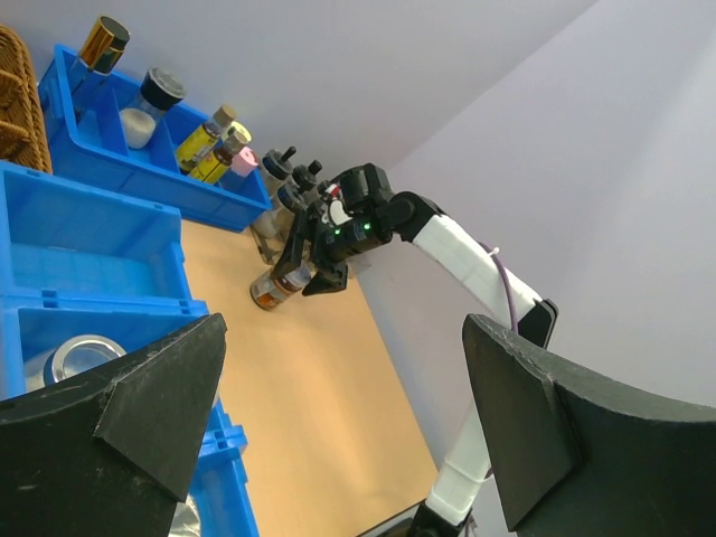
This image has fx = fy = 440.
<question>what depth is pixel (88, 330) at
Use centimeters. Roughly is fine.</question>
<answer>43 centimeters.</answer>
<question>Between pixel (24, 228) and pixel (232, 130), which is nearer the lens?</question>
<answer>Pixel (24, 228).</answer>
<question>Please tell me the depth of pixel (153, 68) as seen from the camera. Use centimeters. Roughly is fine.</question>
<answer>66 centimeters.</answer>
